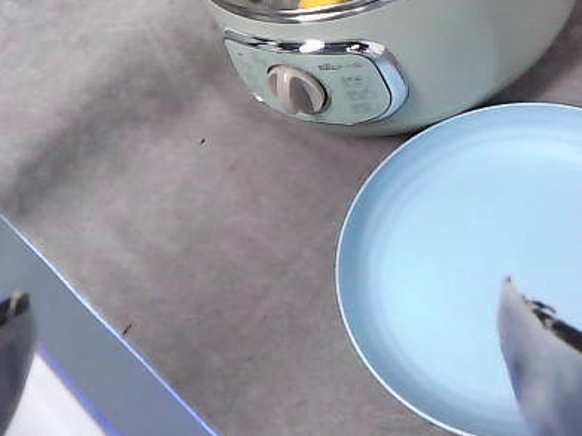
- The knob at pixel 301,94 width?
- approx. 0.040 m
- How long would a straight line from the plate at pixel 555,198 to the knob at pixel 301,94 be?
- approx. 0.163 m
